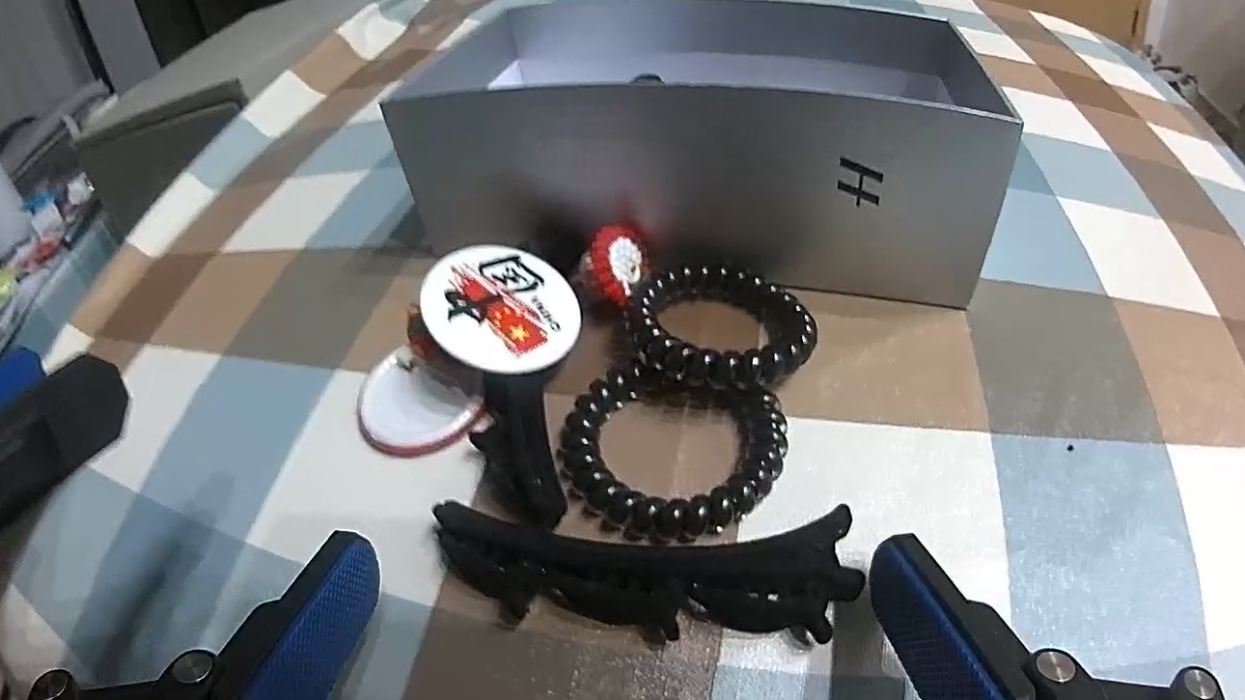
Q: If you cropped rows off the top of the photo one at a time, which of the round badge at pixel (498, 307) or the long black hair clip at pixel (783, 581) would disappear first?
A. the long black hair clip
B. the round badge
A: B
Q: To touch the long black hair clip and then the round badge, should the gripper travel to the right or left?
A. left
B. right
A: A
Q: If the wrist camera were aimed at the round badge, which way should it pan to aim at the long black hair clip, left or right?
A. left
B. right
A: B
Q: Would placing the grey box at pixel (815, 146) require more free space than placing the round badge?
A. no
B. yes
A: B
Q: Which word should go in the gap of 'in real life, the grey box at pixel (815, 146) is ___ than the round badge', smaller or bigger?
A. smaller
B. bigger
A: B
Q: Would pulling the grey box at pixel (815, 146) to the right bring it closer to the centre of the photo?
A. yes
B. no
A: B
